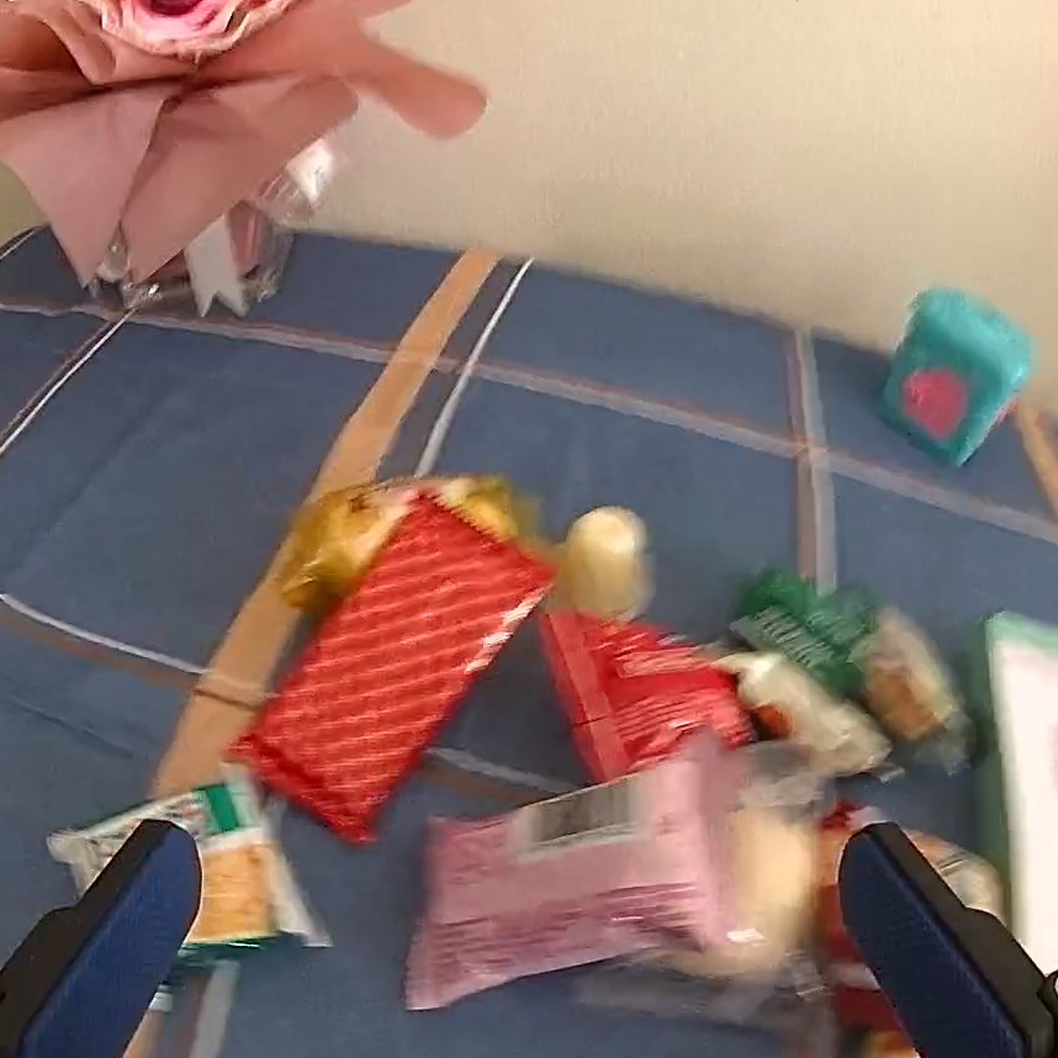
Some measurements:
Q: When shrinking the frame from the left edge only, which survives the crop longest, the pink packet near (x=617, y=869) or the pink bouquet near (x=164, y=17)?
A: the pink packet
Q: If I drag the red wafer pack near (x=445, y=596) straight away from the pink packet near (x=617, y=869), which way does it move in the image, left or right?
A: left
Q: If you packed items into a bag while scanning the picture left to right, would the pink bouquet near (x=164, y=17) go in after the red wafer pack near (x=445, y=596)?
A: no
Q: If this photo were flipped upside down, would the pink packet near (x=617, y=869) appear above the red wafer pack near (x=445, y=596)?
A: yes
